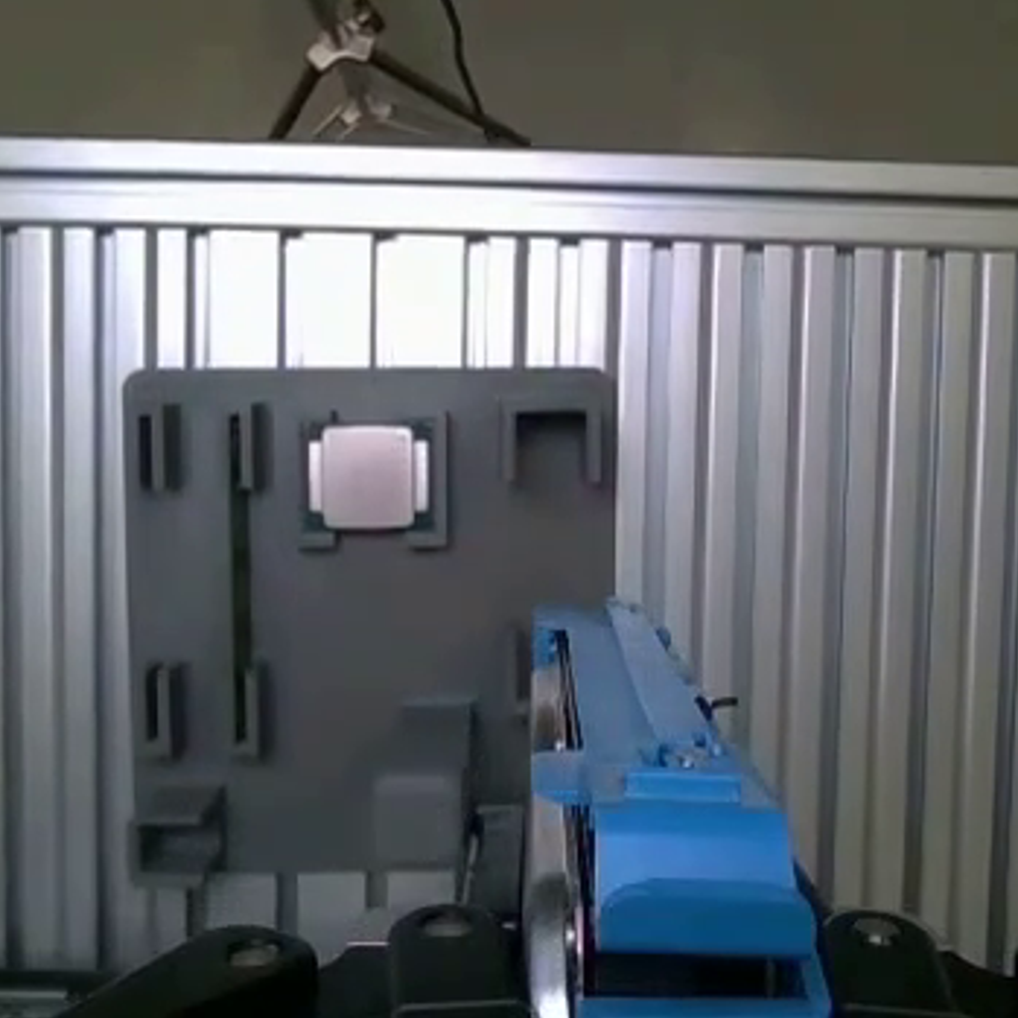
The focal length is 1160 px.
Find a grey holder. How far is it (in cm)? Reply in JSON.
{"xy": [351, 538], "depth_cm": 48.6}
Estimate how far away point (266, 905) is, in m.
0.498
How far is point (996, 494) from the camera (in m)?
0.508
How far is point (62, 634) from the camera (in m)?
0.491
